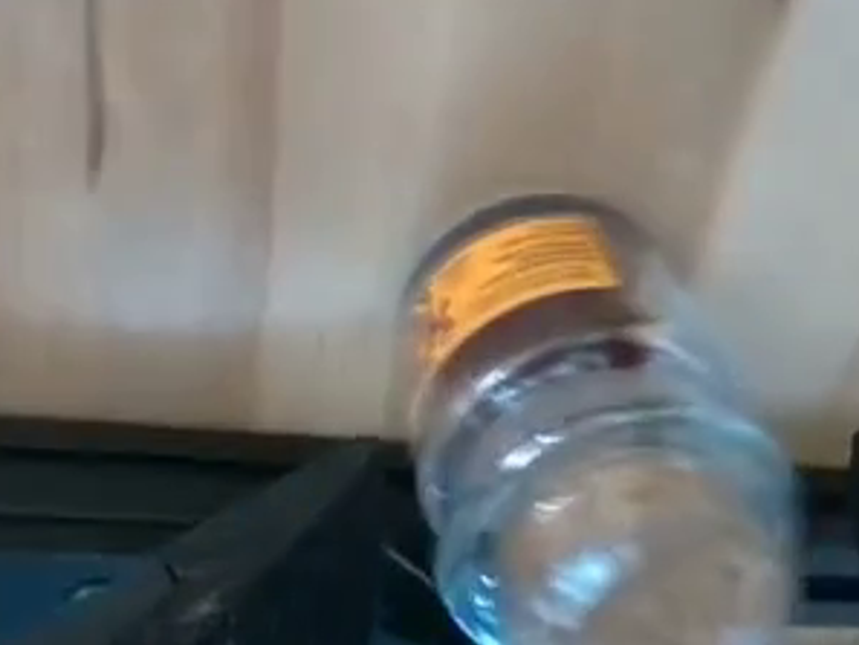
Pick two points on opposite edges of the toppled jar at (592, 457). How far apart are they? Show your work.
Actual span: about 4.0 cm
Edges: (438, 554), (725, 375)
Span in pixels = sqrt((725 - 438)^2 + (554 - 375)^2) = 338 px
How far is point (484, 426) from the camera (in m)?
0.108
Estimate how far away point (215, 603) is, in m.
0.065
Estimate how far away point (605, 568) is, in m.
0.100
